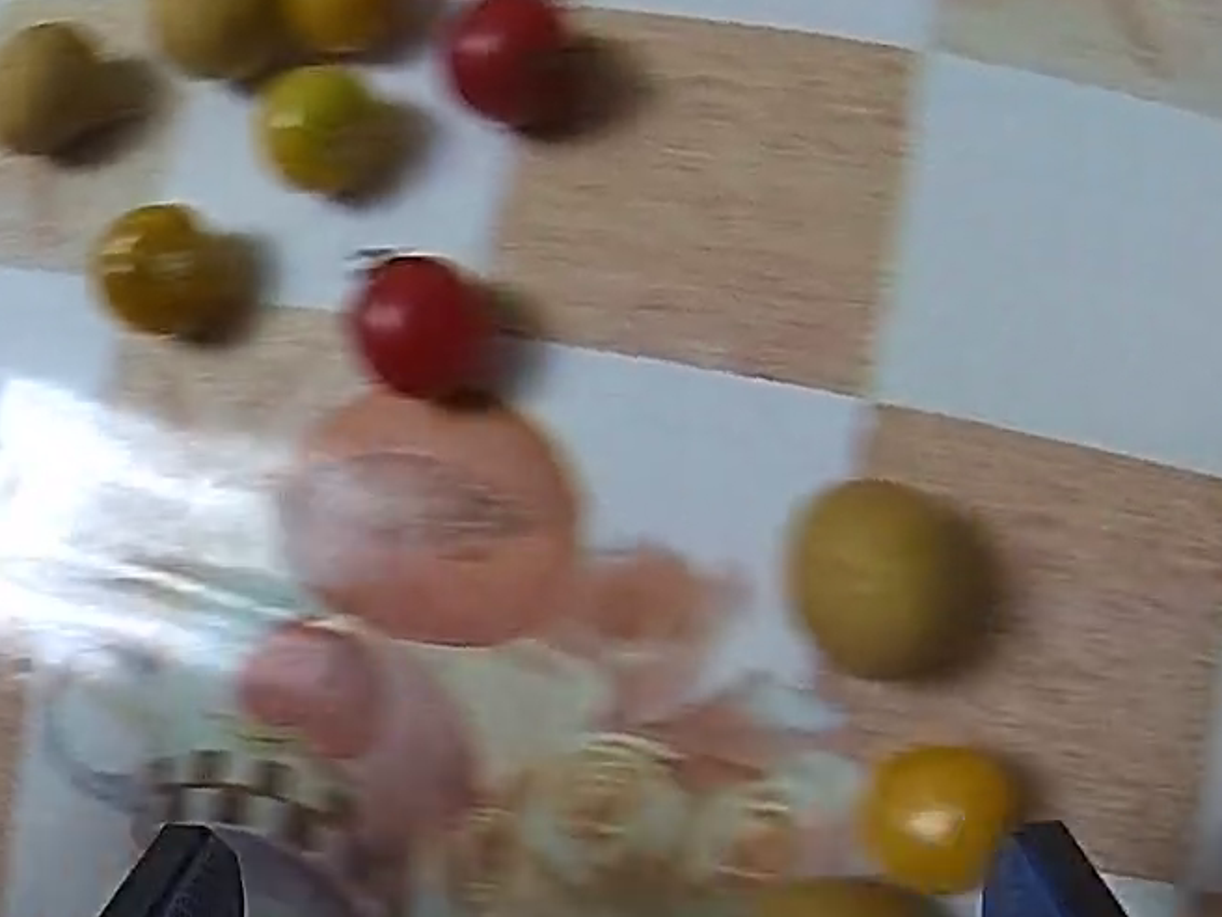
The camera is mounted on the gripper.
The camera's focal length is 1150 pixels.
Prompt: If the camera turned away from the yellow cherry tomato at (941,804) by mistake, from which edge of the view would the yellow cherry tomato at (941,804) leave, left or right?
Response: Right

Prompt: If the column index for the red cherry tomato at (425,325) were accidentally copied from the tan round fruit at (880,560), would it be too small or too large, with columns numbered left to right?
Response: Too large

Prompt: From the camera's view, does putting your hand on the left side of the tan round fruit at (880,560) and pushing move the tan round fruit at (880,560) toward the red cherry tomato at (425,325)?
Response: No

